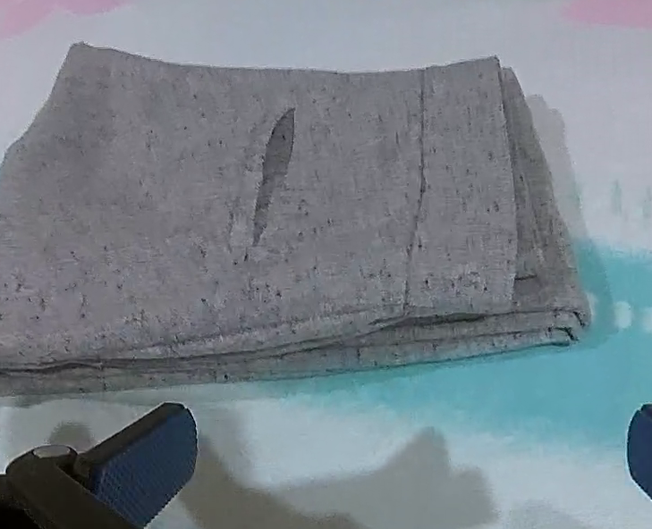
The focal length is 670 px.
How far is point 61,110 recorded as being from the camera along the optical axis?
13.92 inches

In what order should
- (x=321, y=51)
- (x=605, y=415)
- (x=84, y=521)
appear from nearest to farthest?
(x=84, y=521) < (x=605, y=415) < (x=321, y=51)

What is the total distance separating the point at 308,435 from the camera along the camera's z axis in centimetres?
26.0

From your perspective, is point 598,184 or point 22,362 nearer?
point 22,362

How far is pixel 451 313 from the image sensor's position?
243 millimetres

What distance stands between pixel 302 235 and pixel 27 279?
0.397 feet

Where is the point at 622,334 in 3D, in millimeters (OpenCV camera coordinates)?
(128, 31, 269)

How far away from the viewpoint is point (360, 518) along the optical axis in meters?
0.235

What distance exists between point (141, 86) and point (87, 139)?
0.048 meters

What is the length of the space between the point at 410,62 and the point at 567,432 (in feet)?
0.875

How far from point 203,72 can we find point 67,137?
0.276 feet

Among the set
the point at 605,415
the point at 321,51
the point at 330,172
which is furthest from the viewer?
the point at 321,51

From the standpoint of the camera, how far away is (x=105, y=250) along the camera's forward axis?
10.81 inches

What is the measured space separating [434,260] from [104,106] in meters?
0.219

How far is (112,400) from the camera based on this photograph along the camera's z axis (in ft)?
0.925

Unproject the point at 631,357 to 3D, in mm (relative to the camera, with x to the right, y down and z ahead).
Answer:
(129, 40, 261)

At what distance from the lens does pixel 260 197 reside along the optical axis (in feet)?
0.945

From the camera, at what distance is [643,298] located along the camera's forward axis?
28.0 cm

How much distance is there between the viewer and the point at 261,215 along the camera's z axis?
0.279 metres

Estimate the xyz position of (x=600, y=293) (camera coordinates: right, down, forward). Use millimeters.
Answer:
(124, 13, 285)

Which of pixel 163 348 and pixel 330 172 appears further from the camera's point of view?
pixel 330 172

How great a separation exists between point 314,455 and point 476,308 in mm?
85

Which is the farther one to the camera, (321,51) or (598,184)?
(321,51)
